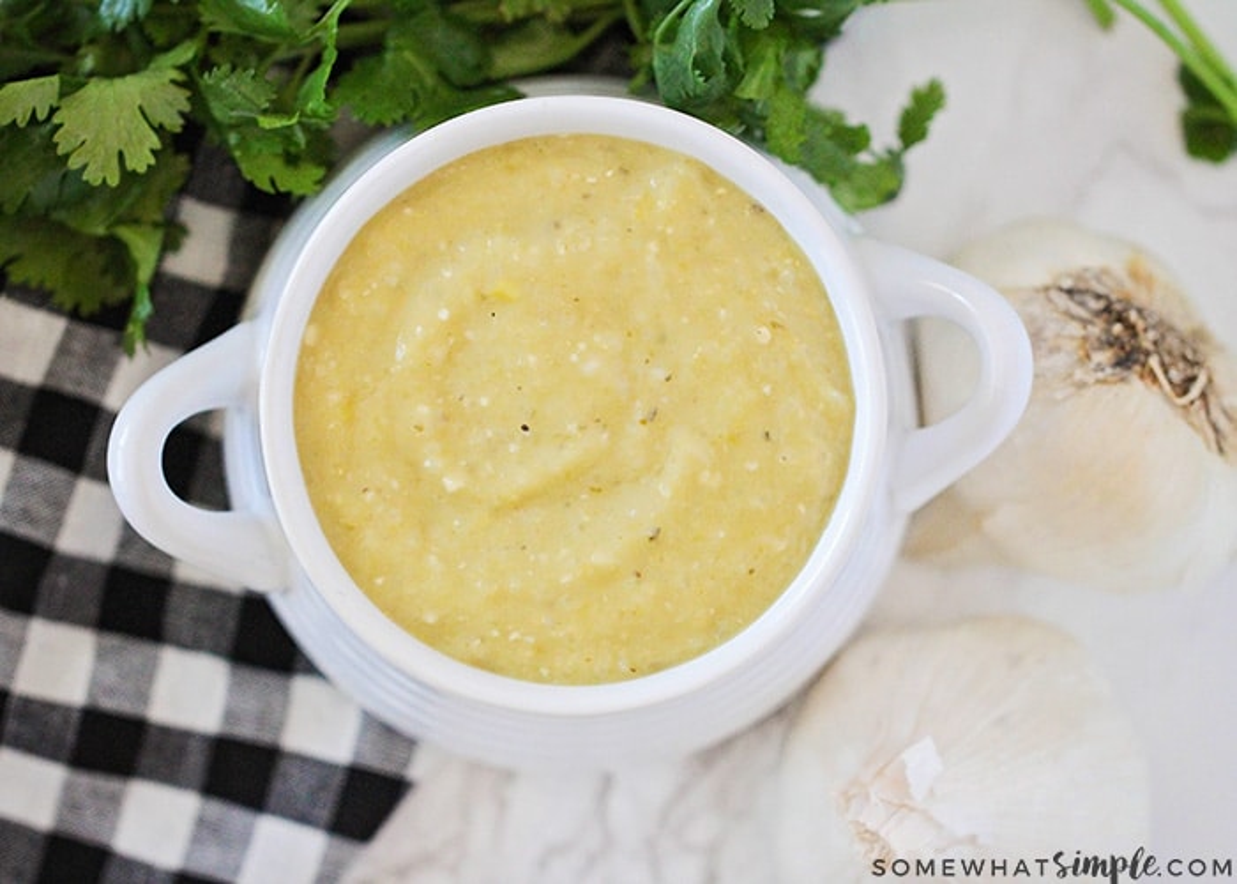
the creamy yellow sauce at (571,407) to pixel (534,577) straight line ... 35 millimeters
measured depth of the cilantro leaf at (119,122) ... 525 millimeters
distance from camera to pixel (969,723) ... 569 millimeters
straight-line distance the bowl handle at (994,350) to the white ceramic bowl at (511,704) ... 123 millimeters
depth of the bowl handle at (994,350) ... 500 millimeters
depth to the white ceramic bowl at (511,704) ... 480 millimeters
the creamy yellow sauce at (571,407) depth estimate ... 485 millimeters
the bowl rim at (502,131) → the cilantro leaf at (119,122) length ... 90 millimeters
